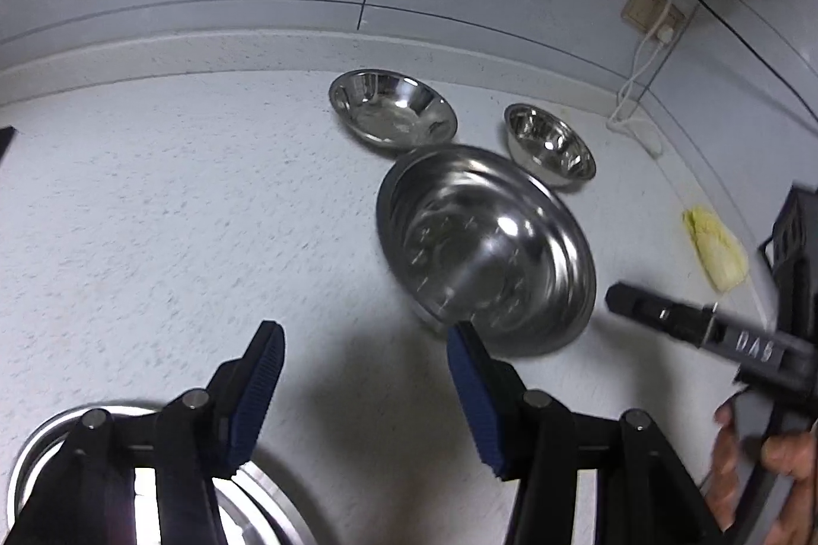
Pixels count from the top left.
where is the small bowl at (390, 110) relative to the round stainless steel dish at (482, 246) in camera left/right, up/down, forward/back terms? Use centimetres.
left 7.4, then up 14.0, then forward 7.2
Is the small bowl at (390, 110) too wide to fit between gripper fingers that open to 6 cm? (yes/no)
yes
